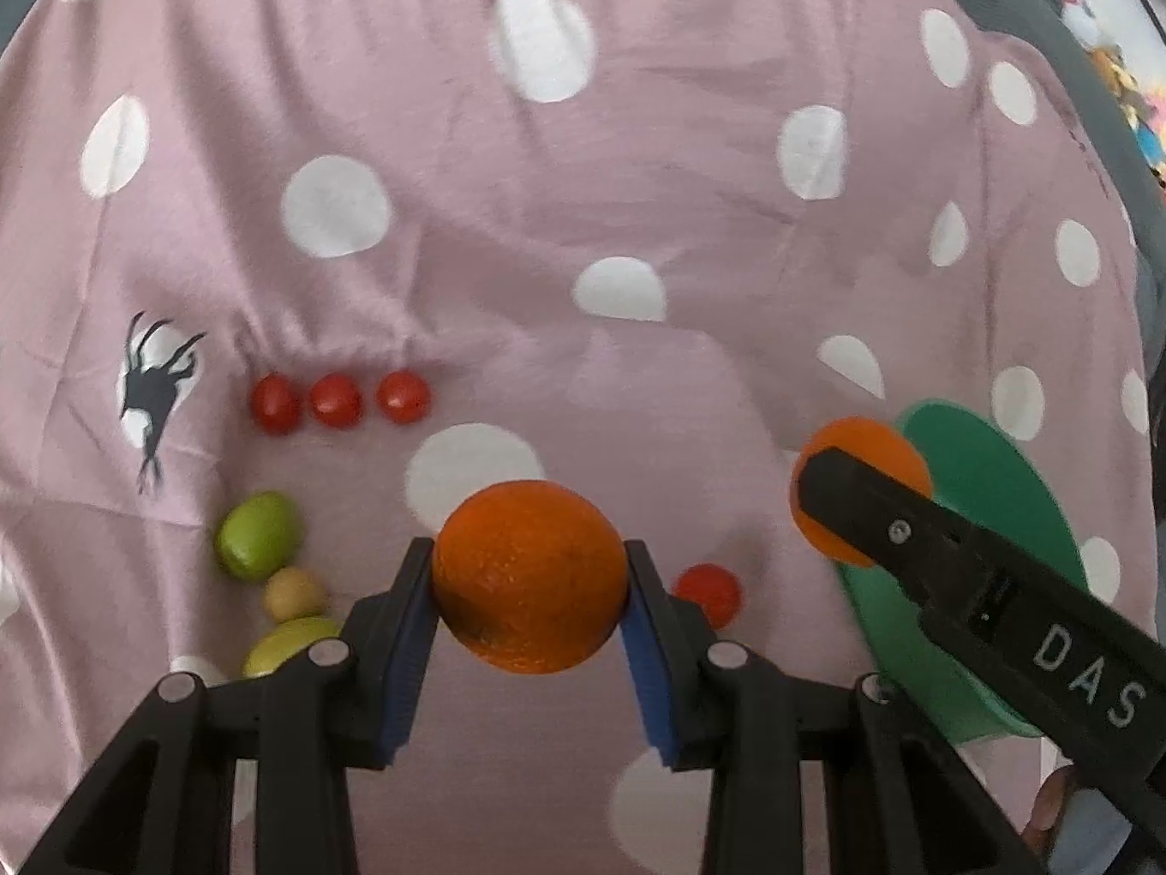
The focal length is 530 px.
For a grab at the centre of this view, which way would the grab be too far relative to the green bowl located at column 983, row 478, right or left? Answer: Left.
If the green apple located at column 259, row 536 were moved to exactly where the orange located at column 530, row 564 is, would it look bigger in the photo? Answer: Yes.
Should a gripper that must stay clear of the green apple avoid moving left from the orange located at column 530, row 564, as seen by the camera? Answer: Yes.
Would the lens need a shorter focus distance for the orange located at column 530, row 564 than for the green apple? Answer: Yes.
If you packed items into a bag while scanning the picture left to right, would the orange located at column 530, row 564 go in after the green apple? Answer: Yes.
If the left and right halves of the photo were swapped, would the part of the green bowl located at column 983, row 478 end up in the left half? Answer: Yes.
